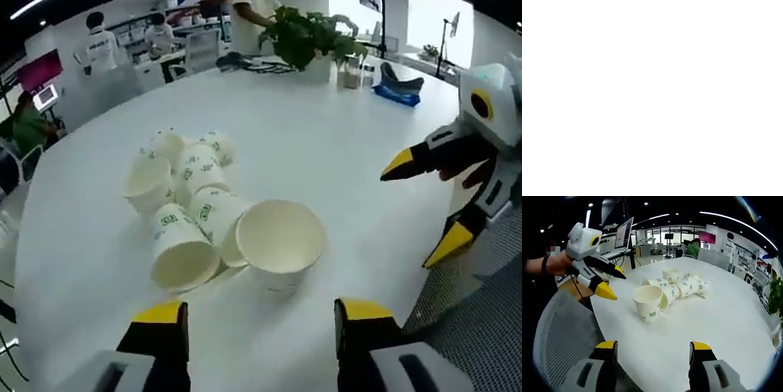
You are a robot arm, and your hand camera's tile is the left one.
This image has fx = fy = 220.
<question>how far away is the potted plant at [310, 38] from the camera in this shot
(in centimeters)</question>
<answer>About 59.6 centimeters</answer>
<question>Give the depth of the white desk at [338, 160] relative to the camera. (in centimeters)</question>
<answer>About 38.1 centimeters</answer>
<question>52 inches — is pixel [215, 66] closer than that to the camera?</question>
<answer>No</answer>
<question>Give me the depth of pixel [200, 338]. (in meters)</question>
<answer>About 0.185 meters</answer>
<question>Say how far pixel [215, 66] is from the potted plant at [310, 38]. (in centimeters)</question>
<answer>About 195.9 centimeters</answer>
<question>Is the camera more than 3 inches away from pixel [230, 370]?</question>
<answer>Yes</answer>
